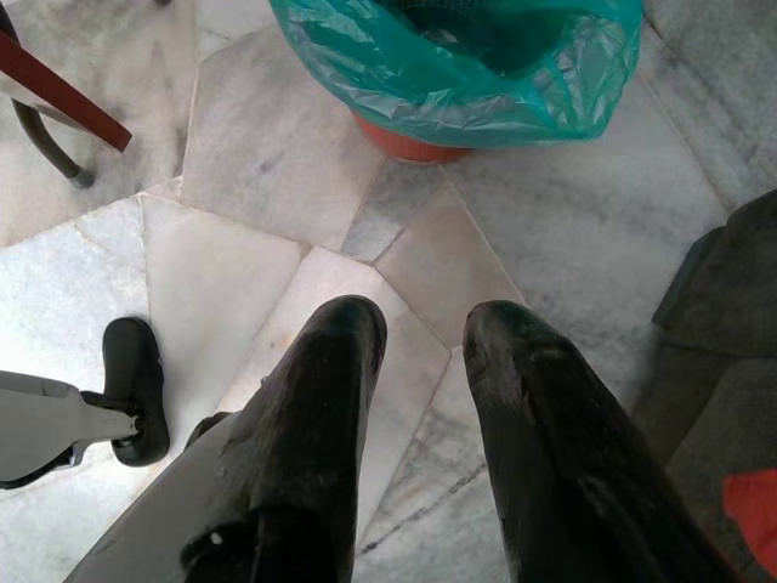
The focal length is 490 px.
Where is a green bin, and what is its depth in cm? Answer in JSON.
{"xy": [463, 60], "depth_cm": 35.7}
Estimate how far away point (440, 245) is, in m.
0.639
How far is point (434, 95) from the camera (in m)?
0.350
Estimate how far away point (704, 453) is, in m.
0.357
